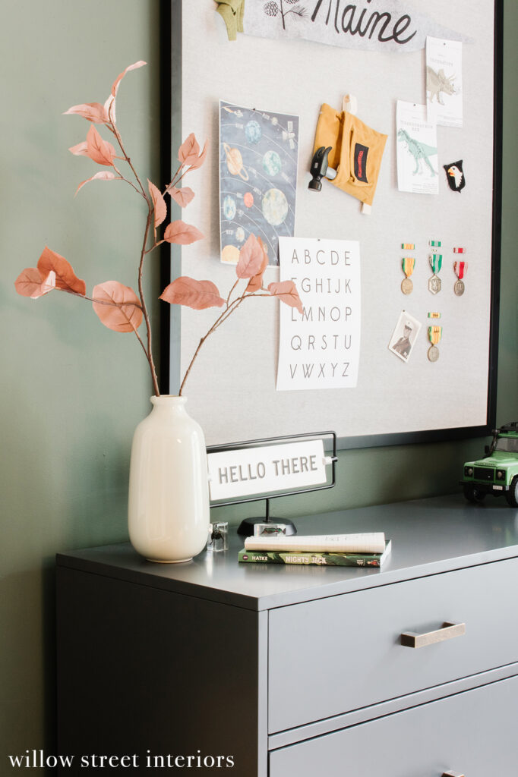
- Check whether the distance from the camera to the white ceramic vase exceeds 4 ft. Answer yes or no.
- Yes.
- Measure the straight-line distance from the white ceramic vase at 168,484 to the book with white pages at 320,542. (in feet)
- About 0.8 ft.
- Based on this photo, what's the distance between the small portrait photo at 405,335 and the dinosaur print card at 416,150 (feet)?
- About 1.1 ft.
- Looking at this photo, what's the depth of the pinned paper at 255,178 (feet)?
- About 6.9 ft.
